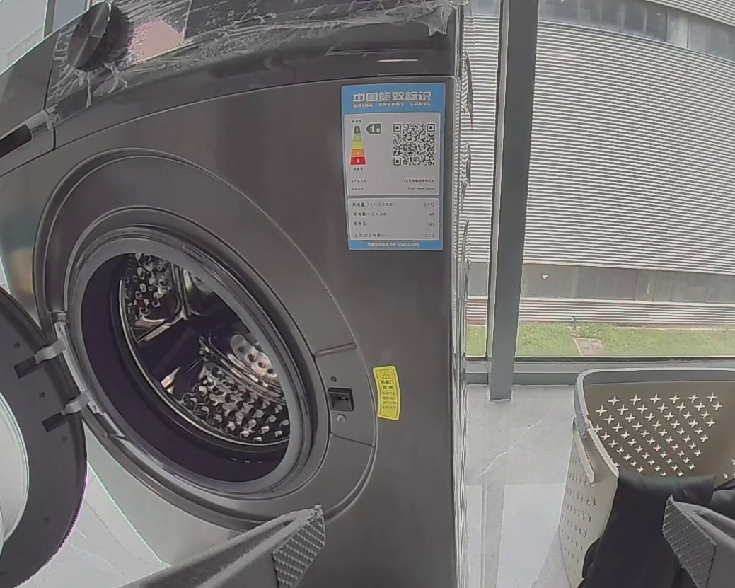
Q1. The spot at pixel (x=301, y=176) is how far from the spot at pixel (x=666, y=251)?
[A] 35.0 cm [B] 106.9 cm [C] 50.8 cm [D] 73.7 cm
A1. [B] 106.9 cm

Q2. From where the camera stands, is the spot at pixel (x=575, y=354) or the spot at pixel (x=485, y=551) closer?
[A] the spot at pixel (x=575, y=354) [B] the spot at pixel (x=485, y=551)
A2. [B] the spot at pixel (x=485, y=551)

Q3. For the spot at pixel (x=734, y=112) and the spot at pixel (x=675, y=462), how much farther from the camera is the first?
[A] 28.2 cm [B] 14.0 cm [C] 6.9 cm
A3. [B] 14.0 cm

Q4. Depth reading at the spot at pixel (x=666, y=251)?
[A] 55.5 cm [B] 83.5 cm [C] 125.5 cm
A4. [B] 83.5 cm

